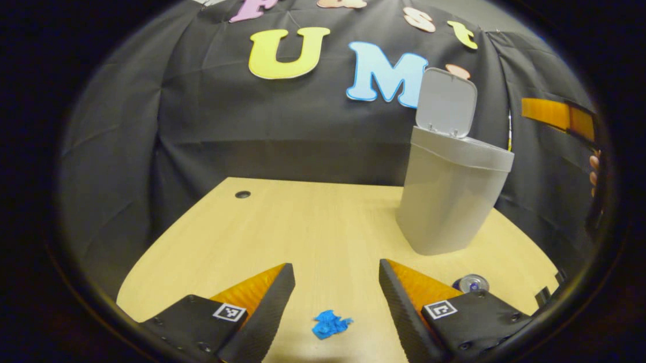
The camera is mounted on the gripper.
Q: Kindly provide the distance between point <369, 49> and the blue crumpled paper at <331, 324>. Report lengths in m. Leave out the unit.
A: 0.939
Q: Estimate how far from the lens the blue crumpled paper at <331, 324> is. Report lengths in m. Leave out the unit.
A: 0.210
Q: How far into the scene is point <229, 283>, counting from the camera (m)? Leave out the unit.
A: 0.278
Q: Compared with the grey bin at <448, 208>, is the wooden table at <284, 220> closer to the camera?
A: nope
